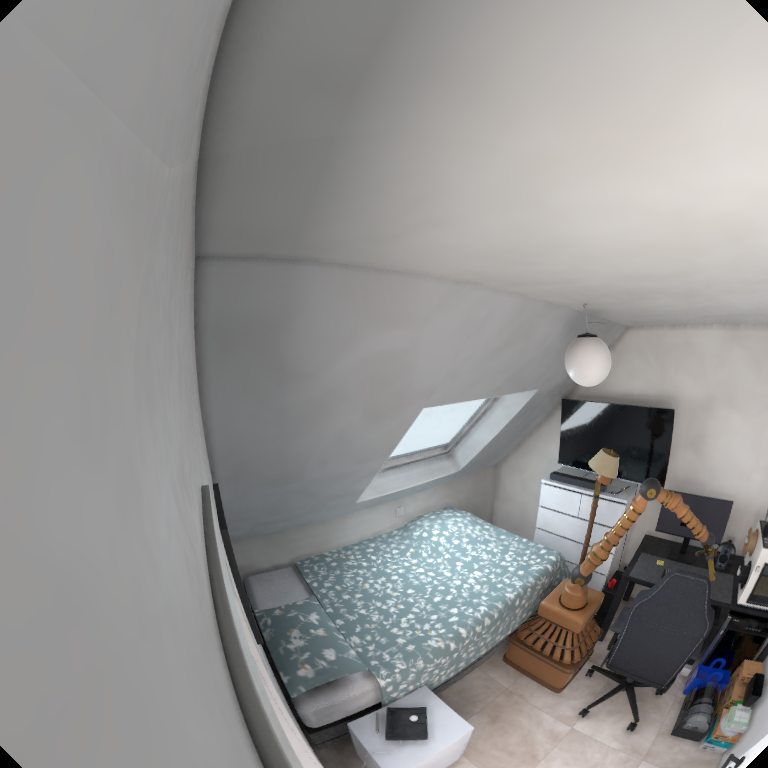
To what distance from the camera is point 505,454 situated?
3286 millimetres

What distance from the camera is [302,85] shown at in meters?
0.18

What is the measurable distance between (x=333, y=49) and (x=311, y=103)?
0.07 metres

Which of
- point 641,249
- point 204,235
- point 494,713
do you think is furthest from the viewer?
point 494,713

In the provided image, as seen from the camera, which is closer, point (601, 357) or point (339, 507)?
point (601, 357)

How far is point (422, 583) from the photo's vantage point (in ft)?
6.15

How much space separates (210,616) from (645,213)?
2.375 feet

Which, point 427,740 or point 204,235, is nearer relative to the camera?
point 204,235

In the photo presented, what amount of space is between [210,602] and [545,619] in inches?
90.16

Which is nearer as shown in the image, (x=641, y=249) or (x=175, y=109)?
(x=175, y=109)

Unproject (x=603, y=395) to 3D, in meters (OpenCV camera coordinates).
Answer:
(1.939, 0.102, 2.348)

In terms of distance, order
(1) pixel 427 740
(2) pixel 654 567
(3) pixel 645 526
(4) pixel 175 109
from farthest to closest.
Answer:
(3) pixel 645 526, (2) pixel 654 567, (1) pixel 427 740, (4) pixel 175 109

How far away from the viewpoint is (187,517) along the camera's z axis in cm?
16.1

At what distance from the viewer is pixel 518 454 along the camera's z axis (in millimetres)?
3197

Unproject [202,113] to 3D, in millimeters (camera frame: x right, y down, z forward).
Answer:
(-159, -238, 174)

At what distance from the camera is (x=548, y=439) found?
287.0 cm

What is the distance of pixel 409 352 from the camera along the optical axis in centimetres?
114.5

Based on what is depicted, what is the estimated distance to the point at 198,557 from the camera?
0.16 m

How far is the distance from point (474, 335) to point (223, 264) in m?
0.96

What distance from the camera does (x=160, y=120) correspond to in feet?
0.20

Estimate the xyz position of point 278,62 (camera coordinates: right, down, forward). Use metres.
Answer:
(-0.083, -0.254, 0.149)

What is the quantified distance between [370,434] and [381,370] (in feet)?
1.51

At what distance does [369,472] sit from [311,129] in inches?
72.30
